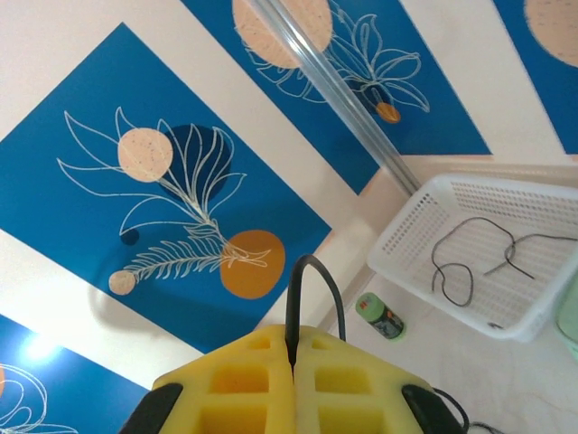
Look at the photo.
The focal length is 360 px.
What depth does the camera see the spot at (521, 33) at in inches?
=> About 18 in
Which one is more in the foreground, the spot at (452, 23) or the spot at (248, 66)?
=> The spot at (452, 23)
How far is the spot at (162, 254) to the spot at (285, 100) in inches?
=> About 17 in
